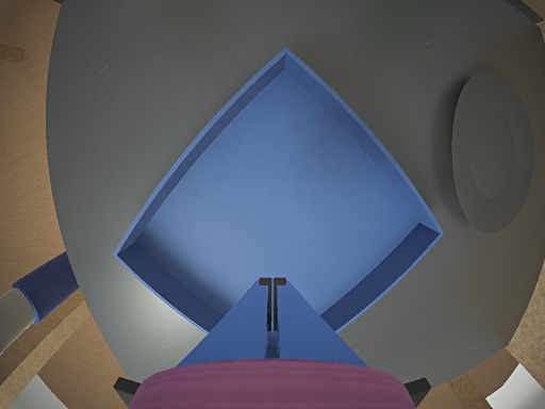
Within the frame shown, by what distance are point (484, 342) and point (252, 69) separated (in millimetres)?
610

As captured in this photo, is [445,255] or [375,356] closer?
[445,255]

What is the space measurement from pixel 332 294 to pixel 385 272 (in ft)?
0.197

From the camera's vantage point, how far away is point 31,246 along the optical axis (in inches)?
46.31

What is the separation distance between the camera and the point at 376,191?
20.1 centimetres

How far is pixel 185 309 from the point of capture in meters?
0.196

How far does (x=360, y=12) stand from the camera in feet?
0.539

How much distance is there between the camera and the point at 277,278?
0.433 feet

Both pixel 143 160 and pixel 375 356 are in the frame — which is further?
pixel 375 356

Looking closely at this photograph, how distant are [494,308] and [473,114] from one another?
0.342 meters

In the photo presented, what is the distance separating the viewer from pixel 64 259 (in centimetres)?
35.1

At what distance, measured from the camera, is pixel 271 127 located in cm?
18.9

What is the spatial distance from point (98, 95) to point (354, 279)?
334mm

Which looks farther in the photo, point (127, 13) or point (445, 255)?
point (445, 255)

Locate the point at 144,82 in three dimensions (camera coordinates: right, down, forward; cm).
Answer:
(-12.3, -11.7, 17.9)

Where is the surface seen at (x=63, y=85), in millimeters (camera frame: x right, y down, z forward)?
(-251, -142, 173)

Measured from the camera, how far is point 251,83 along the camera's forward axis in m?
0.147
